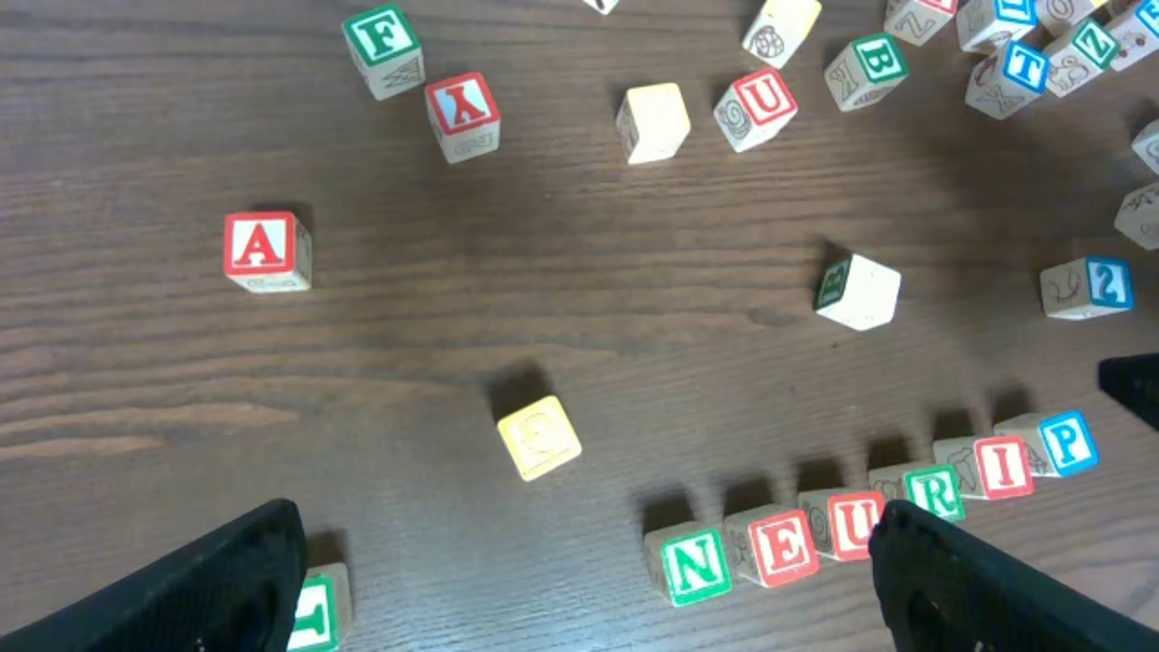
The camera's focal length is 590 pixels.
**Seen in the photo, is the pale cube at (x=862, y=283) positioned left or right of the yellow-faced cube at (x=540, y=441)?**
right

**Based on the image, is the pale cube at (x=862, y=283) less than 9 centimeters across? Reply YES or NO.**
YES

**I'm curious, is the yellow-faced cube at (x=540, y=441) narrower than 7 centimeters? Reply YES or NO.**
YES

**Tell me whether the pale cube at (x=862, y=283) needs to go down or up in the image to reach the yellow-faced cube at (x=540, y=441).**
down

